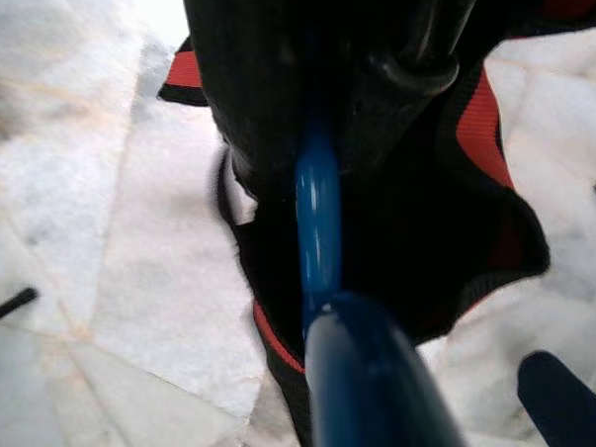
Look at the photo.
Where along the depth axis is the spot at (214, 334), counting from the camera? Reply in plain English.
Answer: I'd estimate 69 cm.
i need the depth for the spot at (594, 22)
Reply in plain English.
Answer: The depth is 9 cm.
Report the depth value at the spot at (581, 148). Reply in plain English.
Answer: Its depth is about 64 cm.
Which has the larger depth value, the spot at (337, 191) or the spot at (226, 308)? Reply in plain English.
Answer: I think the spot at (226, 308).
